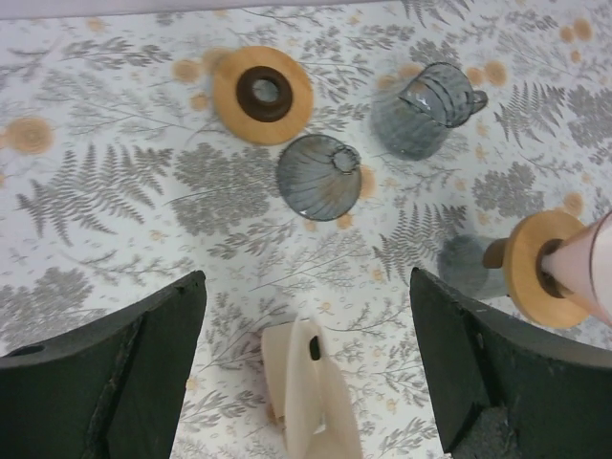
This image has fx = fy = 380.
The wooden disc at (264, 133) has a width of 0.12 m.
The distance from the camera to the wooden disc at (264, 133) is 0.44 m.
